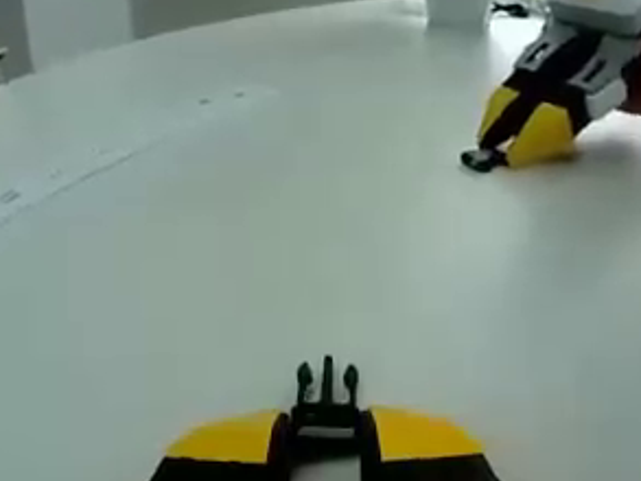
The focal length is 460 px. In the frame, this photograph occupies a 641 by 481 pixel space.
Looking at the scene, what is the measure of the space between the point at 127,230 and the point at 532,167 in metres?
0.243

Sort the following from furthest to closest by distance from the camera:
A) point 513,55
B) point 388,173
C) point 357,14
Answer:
1. point 357,14
2. point 513,55
3. point 388,173

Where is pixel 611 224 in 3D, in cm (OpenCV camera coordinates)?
(15.5, -0.5, 21.3)

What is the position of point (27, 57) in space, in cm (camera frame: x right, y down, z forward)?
(-144.8, -86.7, 182.1)

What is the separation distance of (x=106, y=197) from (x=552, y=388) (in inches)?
9.87

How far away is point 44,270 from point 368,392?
6.42 inches

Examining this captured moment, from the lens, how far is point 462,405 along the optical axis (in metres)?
0.134

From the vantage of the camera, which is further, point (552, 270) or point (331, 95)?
point (331, 95)

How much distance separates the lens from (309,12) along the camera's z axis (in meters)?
1.091

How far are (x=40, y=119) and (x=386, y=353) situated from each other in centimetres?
44.8

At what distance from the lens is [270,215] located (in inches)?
9.30

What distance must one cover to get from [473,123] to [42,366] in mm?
327

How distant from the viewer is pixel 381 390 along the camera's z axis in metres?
0.142

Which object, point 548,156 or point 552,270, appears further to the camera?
point 548,156

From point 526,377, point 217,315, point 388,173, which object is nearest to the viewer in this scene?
point 526,377

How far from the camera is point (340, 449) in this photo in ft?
0.408

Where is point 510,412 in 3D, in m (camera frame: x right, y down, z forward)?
(0.059, 0.054, 0.129)

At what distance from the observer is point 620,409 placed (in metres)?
0.122

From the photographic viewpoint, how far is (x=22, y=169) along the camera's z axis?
30.6cm

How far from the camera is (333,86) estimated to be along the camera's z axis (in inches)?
17.37

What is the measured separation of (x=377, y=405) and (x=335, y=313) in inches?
1.78

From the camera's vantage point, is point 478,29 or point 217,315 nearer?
point 217,315

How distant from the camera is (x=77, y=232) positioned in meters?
0.226
